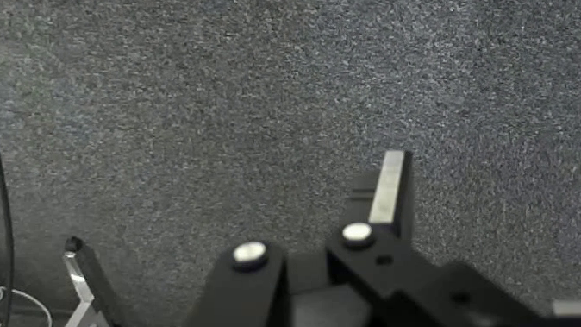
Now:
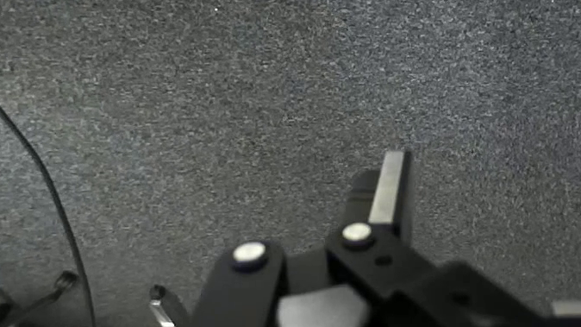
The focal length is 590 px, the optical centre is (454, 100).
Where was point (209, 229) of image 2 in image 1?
[140, 189]
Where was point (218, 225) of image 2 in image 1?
[150, 187]
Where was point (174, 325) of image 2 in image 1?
[85, 281]
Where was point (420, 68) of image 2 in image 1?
[383, 68]
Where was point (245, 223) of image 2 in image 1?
[178, 189]
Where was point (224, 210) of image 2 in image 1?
[159, 173]
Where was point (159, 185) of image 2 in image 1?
[96, 136]
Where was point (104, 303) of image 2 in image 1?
[15, 246]
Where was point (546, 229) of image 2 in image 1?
[477, 244]
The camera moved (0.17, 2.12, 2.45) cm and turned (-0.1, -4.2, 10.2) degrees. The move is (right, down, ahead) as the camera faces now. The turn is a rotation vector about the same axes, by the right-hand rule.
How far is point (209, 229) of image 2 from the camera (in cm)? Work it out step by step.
Same point in image 1: (140, 189)
Lens distortion: small
Corrected for the turn = (140, 189) rotated by (0.1, 4.2, -10.2) degrees = (213, 234)
Shift in y = 234 - 229 = 5 px, too small to triangulate
Depth ≈ 204.6 cm
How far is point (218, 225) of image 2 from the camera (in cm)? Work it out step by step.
Same point in image 1: (150, 187)
Lens distortion: small
Corrected for the turn = (150, 187) rotated by (0.1, 4.2, -10.2) degrees = (222, 230)
Shift in y = 230 - 225 = 5 px, too small to triangulate
Depth ≈ 203.2 cm
